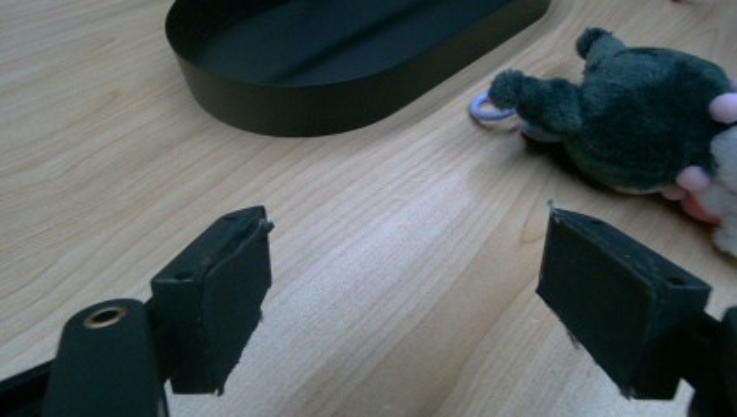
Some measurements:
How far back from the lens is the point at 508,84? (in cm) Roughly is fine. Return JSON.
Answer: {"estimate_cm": 16}
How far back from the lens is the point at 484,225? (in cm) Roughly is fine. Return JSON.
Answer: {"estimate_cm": 16}
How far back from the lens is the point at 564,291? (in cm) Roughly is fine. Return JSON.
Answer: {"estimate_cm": 8}
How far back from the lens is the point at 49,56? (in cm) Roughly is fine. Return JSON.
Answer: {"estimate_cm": 24}
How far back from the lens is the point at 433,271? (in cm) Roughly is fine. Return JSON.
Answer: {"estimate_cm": 15}
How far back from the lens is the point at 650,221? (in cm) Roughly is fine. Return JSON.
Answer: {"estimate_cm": 16}
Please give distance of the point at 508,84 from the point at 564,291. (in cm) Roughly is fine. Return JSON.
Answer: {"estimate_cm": 11}
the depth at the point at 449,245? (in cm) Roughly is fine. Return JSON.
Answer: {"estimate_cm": 16}
